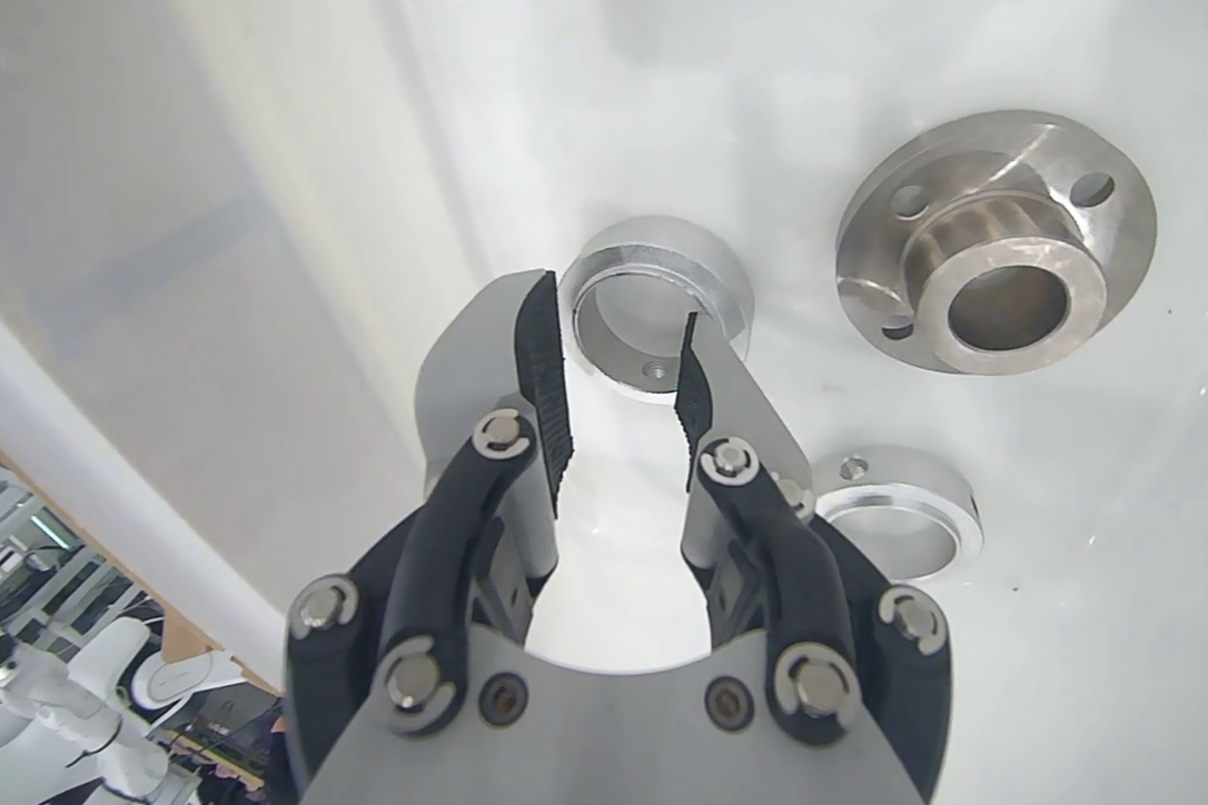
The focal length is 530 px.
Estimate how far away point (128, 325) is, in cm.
12.7
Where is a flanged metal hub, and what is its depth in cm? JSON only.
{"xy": [1001, 238], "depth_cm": 8.6}
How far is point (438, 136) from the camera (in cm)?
13.2
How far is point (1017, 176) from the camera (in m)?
0.090
